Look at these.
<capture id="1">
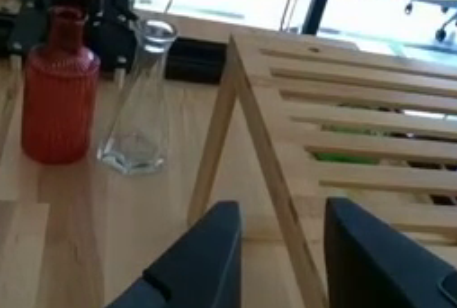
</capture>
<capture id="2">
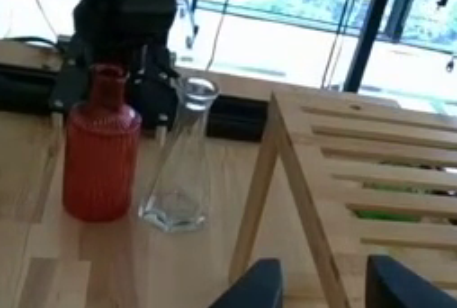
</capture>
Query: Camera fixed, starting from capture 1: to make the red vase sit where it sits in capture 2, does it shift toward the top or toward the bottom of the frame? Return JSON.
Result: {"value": "toward the bottom"}
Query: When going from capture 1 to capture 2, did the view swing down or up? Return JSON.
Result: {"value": "up"}
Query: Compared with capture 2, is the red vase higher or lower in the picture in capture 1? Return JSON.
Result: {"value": "higher"}
